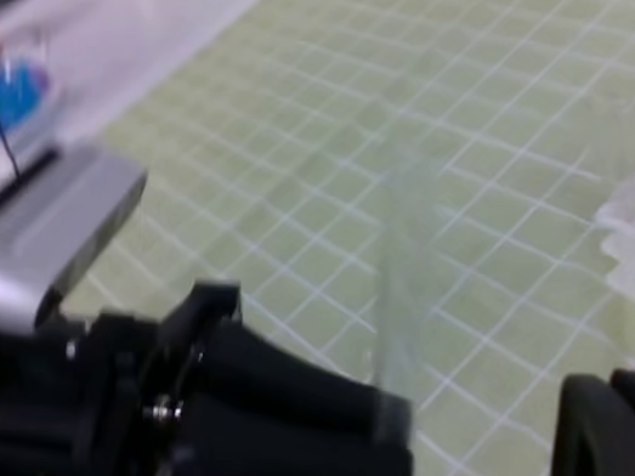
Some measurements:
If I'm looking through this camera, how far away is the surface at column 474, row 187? approximately 59.2 centimetres
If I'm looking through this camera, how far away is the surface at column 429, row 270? approximately 55.1 centimetres
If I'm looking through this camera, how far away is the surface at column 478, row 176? approximately 59.9 centimetres
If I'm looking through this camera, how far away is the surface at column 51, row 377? approximately 23.8 centimetres
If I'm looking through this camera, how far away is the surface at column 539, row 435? approximately 43.1 centimetres
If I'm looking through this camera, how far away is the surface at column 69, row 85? approximately 101.2 centimetres
